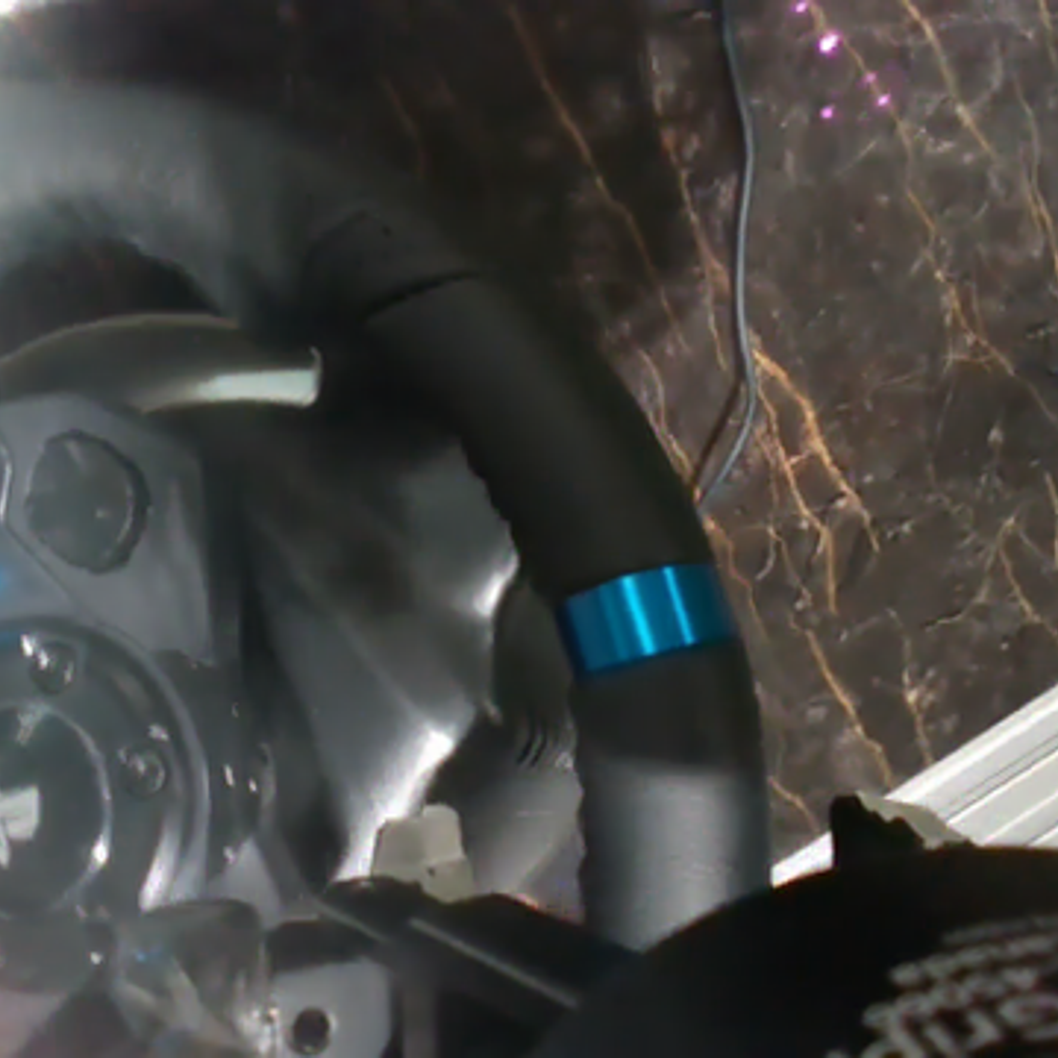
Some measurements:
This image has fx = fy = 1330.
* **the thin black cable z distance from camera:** 17.9 in
